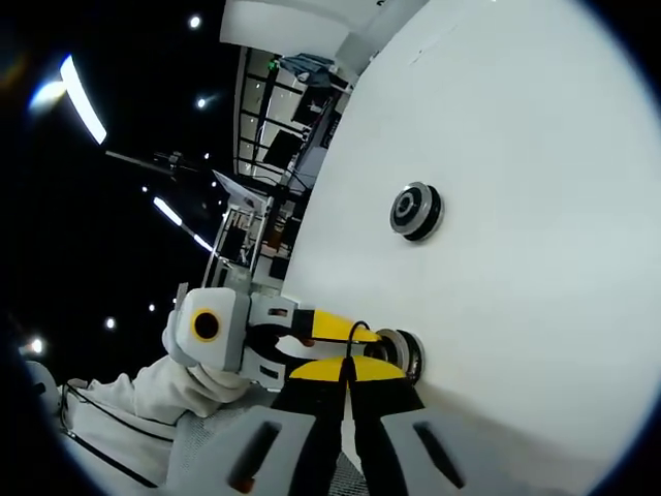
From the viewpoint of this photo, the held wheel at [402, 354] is 0.11m away.
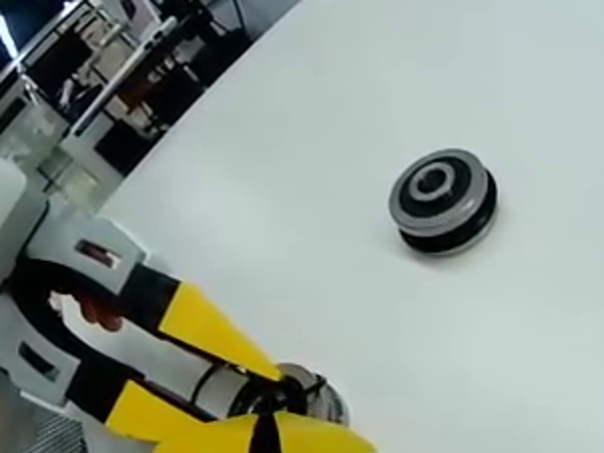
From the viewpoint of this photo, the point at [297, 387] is 0.14m away.
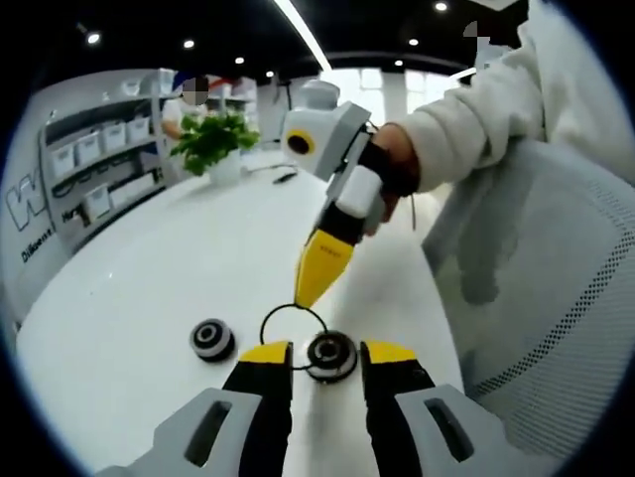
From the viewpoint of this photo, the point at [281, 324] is 0.19m away.
